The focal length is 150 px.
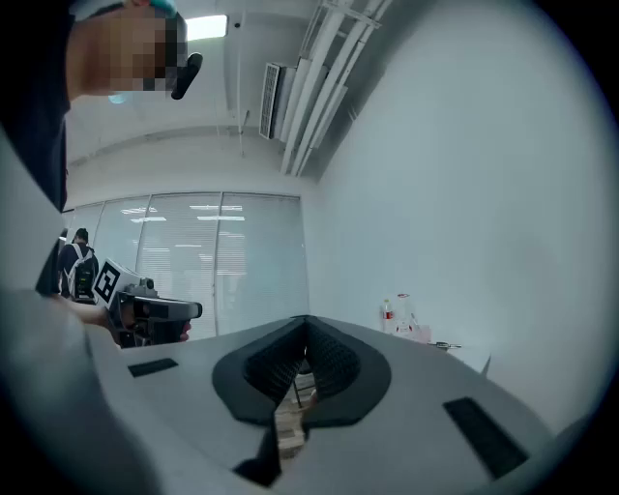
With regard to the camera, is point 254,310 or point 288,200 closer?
point 254,310

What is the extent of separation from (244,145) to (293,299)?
2.53m

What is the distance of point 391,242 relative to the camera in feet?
3.07

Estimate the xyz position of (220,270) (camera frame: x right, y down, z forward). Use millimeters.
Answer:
(-1047, 290, 1544)

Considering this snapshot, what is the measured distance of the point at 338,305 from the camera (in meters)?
1.57

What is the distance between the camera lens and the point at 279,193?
2.01m

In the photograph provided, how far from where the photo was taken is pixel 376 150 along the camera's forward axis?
1021 millimetres

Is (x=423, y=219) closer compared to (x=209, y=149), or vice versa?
(x=423, y=219)

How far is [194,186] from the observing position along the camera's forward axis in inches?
65.80

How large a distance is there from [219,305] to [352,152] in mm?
2222

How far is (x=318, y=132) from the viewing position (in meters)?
1.46

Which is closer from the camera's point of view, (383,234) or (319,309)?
(383,234)

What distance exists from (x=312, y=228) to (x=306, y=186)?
0.72 meters

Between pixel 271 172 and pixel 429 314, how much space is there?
2442mm

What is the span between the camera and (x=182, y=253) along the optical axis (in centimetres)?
144.1

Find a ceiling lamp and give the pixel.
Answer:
[208, 28]

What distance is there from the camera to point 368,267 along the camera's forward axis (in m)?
1.16

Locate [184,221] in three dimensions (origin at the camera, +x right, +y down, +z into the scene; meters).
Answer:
(-1.607, -0.304, 1.527)
